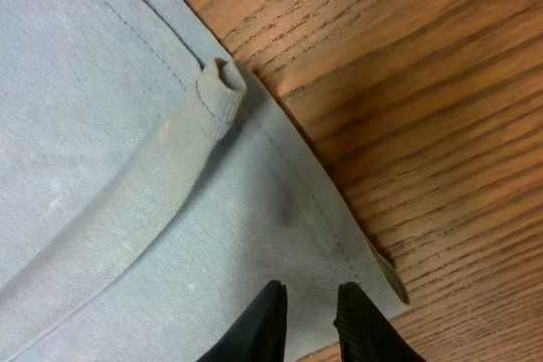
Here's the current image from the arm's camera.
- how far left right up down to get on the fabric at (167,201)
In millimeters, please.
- Left by 53 mm; up by 14 mm
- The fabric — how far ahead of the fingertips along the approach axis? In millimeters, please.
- 33 mm
